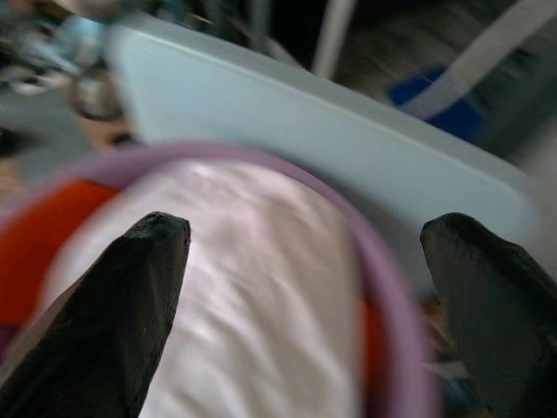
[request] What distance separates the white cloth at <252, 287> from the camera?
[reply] 23.2 centimeters
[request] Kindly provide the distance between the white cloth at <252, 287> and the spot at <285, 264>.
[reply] 2.9 centimeters
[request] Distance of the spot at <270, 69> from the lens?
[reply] 27.3 centimeters
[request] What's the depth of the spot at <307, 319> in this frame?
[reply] 23.0 centimeters
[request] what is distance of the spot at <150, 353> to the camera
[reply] 7.7 centimeters
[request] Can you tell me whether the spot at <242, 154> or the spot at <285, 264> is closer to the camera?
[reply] the spot at <285, 264>
